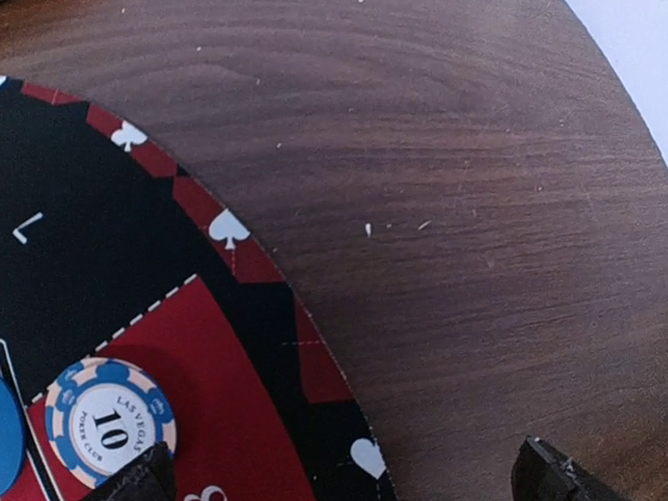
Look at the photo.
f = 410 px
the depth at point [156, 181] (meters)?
It's 0.139 meters away.

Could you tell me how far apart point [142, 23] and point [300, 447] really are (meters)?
0.209 meters

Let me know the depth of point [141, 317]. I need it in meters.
Estimated at 0.121 meters.

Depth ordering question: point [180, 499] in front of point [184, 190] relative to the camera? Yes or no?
Yes.

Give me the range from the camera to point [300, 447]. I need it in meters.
About 0.117 meters from the camera.

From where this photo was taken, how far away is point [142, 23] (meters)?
Depth: 0.173 meters.

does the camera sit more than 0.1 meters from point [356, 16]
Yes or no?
Yes.

